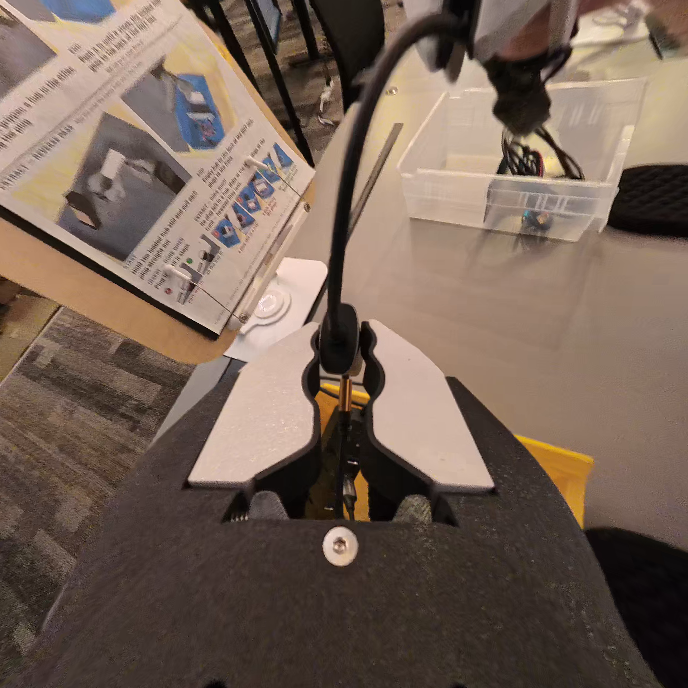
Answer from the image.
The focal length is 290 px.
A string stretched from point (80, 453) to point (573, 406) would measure 197.9 centimeters.
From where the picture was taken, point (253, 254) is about 36.8 centimeters away.
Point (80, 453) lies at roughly 143.3 centimeters from the camera.
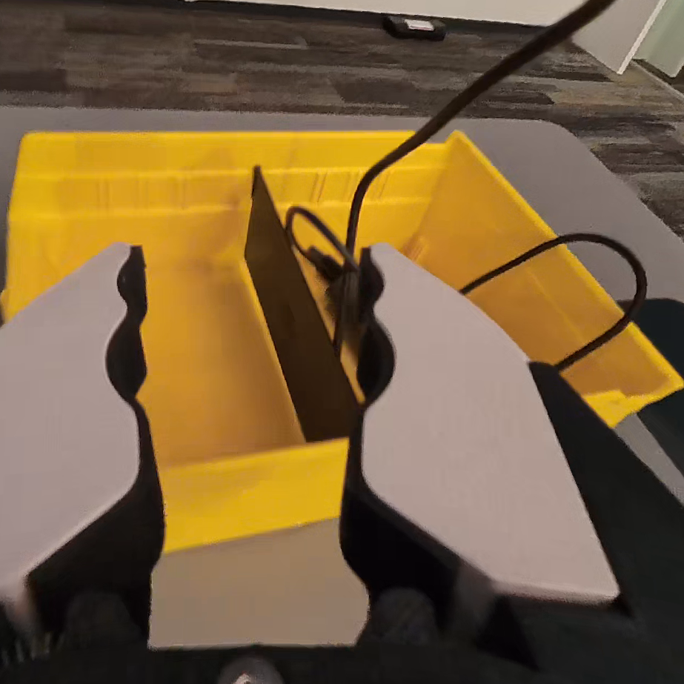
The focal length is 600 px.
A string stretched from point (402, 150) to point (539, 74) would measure 296.0 centimeters.
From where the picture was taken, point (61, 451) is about 7.5 centimeters away.
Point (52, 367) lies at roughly 8.7 centimeters from the camera.
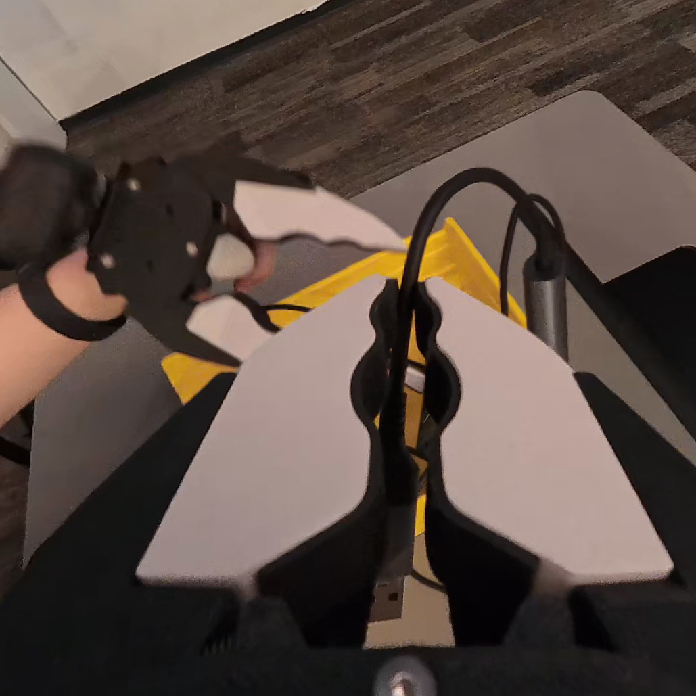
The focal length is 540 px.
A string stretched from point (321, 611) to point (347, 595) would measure 0.4 centimeters.
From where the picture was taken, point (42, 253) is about 21.3 centimeters away.
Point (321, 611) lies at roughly 7.7 centimeters from the camera.
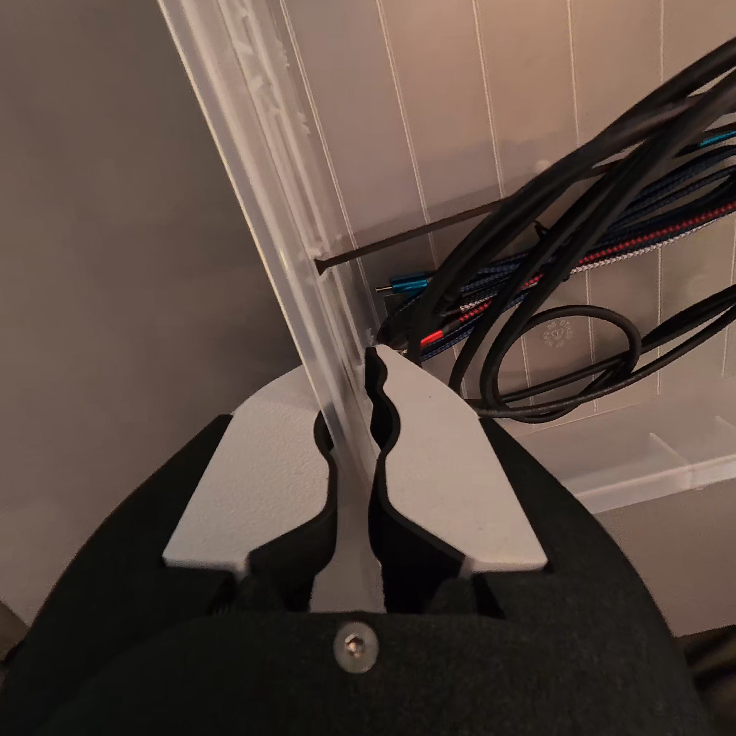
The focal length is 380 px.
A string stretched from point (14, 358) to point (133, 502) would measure 18.1 centimeters.
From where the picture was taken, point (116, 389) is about 19.7 centimeters away.
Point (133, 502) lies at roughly 7.0 centimeters from the camera.
